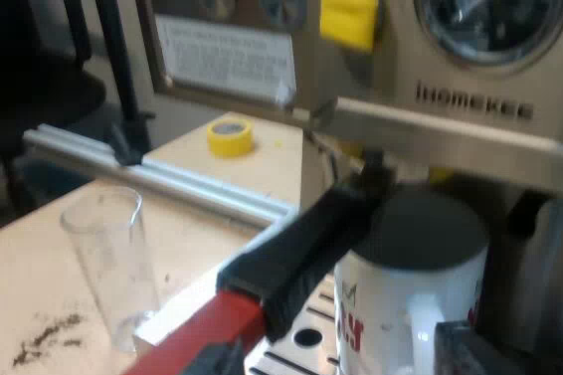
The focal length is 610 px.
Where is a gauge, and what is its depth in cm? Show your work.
Position in the image: (484, 27)
Endpoints: (425, 28), (560, 28)
Size in pixels = 560 - 425 = 135 px
Actual size ≈ 4.1 cm
Depth = focal length × actual size / size in pixels = 610 × 4.1 / 135 = 18.5 cm
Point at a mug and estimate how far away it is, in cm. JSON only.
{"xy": [412, 278], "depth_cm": 28.9}
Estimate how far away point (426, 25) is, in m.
0.193
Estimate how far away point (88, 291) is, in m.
0.526
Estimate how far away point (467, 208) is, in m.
0.333
